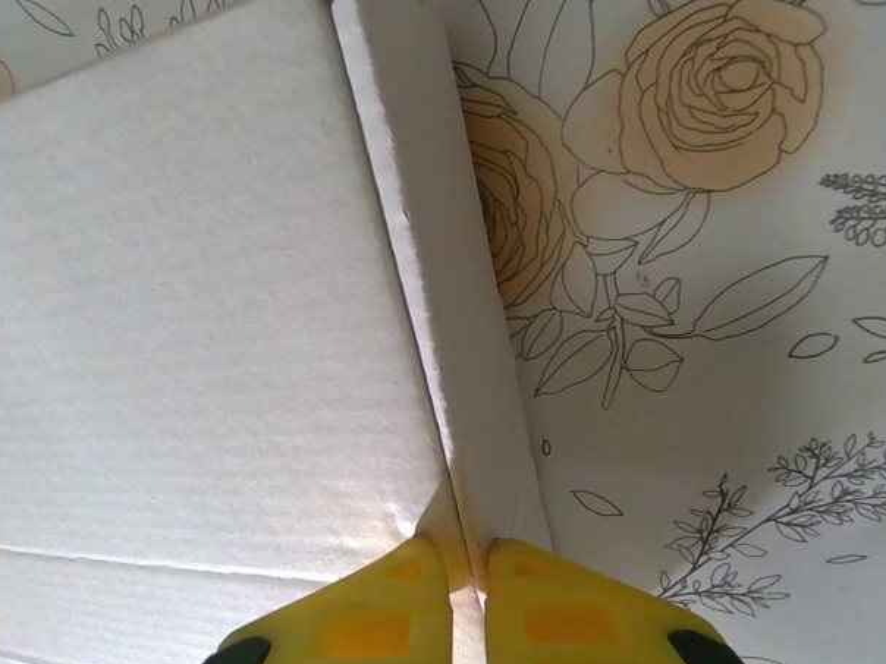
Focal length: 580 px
(1) Aligning with the sheet at <701, 167>. Lateral correction? Vertical correction?
[a] 34 mm to the right, 61 mm down
[b] 34 mm to the right, 61 mm up
[c] 34 mm to the left, 61 mm down
[d] 34 mm to the left, 61 mm up
Solution: b
(2) remaining TCP advance to the sheet at <701, 167> (mm)? Roughly is fine.
Solution: 17 mm
